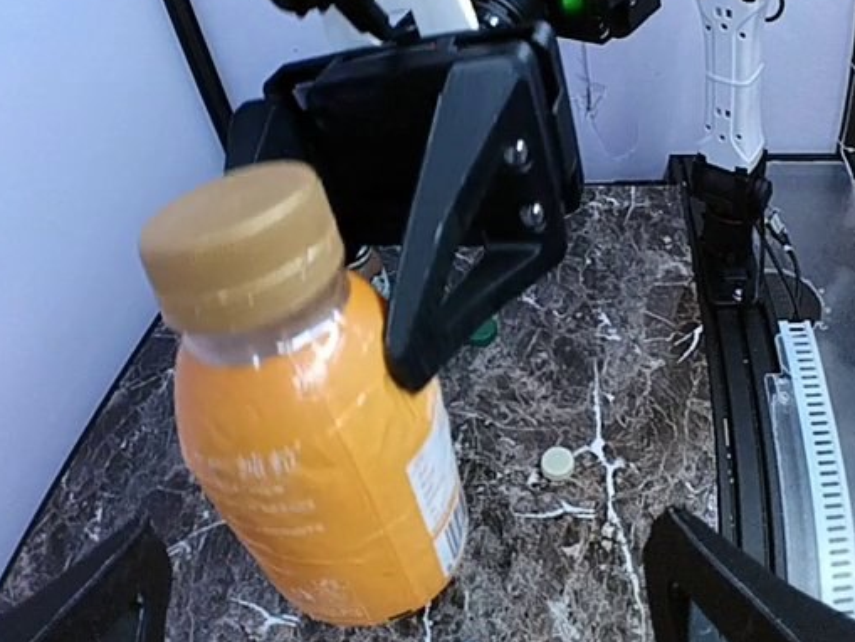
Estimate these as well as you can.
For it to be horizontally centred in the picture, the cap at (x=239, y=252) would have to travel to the right.
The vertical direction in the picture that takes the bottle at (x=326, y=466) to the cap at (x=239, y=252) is up.
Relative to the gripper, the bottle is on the left.
